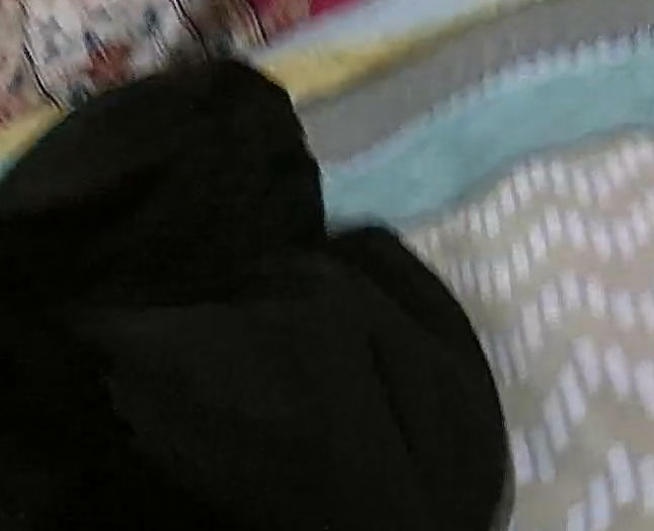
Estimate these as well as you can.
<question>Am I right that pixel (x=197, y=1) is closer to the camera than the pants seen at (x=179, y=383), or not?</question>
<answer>no</answer>
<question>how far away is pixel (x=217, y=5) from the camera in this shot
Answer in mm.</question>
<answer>~527 mm</answer>
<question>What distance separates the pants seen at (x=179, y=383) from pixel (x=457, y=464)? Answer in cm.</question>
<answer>~5.6 cm</answer>
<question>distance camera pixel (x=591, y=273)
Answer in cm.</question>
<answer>~18.1 cm</answer>
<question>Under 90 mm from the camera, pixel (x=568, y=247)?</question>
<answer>no</answer>
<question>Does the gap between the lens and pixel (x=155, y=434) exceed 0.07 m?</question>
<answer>yes</answer>
